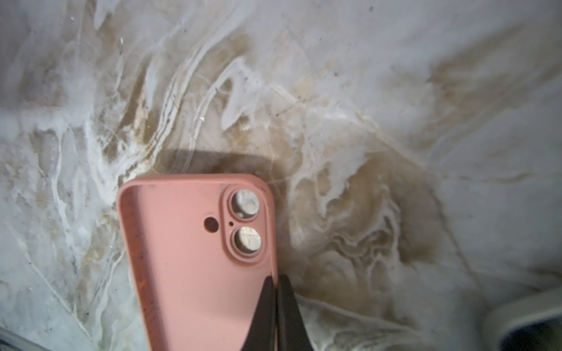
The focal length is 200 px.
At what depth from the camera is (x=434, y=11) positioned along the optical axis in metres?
0.06

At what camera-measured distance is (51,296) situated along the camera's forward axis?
173mm

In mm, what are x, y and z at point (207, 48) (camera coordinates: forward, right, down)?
(90, -32, -54)

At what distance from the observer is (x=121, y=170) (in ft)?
0.39

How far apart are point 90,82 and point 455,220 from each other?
193mm

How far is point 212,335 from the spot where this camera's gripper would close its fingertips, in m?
0.06

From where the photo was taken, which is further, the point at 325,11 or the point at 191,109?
the point at 191,109

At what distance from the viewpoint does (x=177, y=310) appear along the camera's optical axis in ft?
0.39

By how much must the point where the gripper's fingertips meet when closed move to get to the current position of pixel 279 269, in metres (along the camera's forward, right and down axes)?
(0.002, 0.002, -0.007)

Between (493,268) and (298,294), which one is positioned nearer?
(493,268)

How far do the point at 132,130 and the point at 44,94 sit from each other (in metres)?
0.08

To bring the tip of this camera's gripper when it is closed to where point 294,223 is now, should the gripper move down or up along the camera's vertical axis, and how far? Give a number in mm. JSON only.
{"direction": "up", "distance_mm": 29}

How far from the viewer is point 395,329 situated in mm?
84

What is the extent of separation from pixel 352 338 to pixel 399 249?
0.05m

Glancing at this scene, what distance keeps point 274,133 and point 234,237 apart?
0.174 feet

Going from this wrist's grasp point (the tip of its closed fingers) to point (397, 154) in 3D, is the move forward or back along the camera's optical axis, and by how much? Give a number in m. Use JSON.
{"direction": "back", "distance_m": 0.021}

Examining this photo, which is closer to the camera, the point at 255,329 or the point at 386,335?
the point at 255,329

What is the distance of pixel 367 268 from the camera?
8.3cm

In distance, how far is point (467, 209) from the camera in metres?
0.07

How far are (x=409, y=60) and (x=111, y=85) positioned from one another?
0.15 metres

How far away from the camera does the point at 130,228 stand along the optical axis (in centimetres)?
10.9

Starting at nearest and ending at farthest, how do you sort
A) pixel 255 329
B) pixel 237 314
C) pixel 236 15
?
pixel 255 329, pixel 236 15, pixel 237 314

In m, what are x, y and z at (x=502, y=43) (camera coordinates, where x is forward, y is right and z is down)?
(0.060, 0.068, -0.037)

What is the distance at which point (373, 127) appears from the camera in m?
0.07

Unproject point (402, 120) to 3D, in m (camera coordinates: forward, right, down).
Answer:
(0.071, 0.045, -0.018)

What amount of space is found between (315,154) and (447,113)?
4.6 centimetres

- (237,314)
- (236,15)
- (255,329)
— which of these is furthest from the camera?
(237,314)
